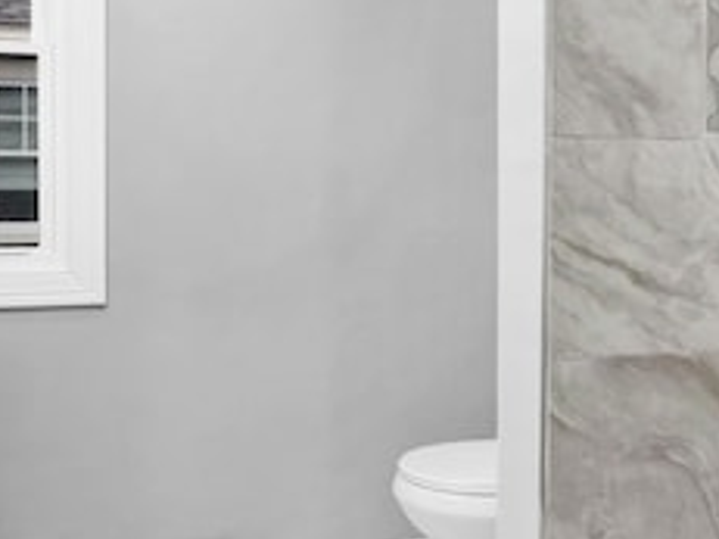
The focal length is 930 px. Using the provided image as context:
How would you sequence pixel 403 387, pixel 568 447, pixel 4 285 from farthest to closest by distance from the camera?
pixel 403 387 → pixel 4 285 → pixel 568 447

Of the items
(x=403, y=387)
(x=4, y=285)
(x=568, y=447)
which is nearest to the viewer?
(x=568, y=447)

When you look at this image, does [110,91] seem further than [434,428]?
No

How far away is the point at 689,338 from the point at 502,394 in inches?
11.3

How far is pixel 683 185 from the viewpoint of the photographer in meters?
1.41

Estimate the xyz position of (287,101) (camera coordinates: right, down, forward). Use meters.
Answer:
(-0.21, -0.48, 2.61)

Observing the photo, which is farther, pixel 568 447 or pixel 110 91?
pixel 110 91

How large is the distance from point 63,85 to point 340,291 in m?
0.96

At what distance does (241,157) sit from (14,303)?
2.35 feet

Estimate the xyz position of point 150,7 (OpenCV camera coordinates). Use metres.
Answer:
(-0.57, -0.71, 2.44)

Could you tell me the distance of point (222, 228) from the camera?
257 cm

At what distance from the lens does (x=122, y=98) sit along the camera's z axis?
2.44m

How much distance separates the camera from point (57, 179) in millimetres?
2413

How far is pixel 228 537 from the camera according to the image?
8.62 feet

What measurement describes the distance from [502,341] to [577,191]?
0.25 metres

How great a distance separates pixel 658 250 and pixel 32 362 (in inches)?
65.6

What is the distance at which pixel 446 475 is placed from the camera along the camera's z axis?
2288 millimetres

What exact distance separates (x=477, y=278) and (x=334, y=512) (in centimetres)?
81

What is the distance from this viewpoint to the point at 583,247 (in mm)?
1347

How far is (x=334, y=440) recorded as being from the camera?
2.74 meters

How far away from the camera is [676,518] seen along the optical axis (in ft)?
4.75

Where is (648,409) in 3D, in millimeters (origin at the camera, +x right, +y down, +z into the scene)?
(419, 199, 1416)

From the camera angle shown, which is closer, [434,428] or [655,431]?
[655,431]
